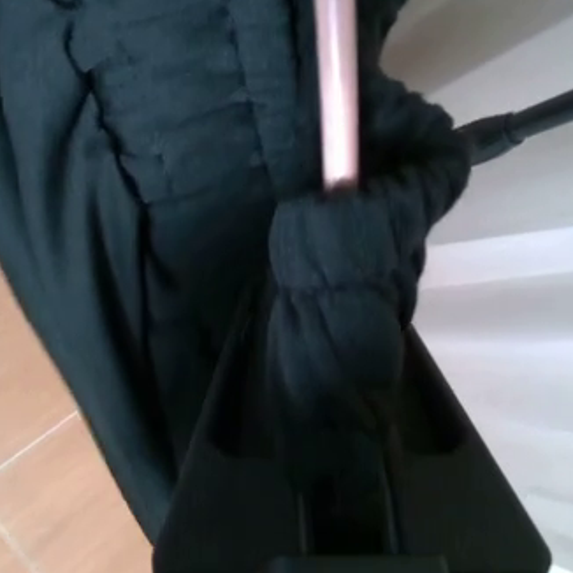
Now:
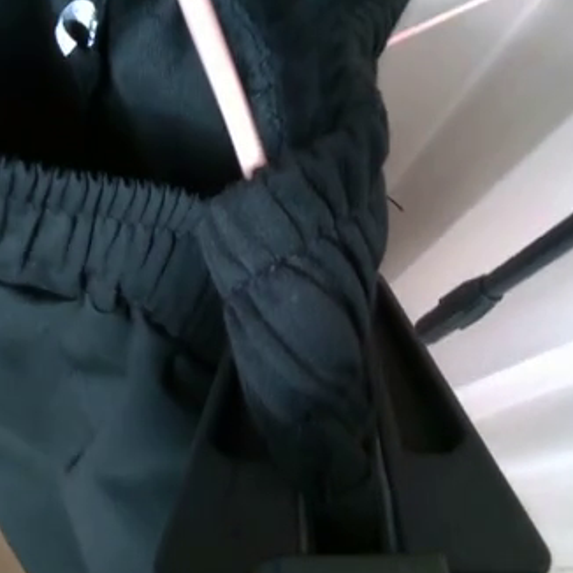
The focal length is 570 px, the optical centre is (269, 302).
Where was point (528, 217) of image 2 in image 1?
[563, 76]
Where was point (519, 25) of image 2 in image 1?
out of view
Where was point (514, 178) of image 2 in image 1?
[569, 25]
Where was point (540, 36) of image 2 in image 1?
out of view
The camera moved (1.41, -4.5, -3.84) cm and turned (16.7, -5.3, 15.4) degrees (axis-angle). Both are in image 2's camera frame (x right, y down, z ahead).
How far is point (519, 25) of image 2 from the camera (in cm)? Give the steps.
In image 1: out of view, so can't triangulate
Depth ≈ 53.2 cm
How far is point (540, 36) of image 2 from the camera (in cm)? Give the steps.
In image 1: out of view, so can't triangulate
Depth ≈ 52.7 cm
